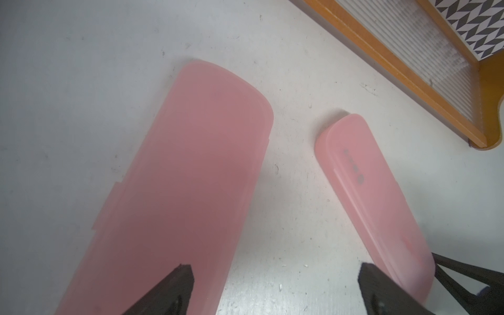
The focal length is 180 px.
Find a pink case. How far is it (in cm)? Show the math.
Position in the image: (170, 220)
Opposite edges: (120, 183), (239, 234)
Apparent size = sqrt((239 - 120)^2 + (234 - 183)^2) = 129 px
Physical size: about 8.6 cm
Distance from the camera = focal length * physical size / apparent size = 180 * 8.6 / 129 = 12.0 cm
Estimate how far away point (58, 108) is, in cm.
10.6
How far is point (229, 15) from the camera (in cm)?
16.4
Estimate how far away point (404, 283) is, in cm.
19.7
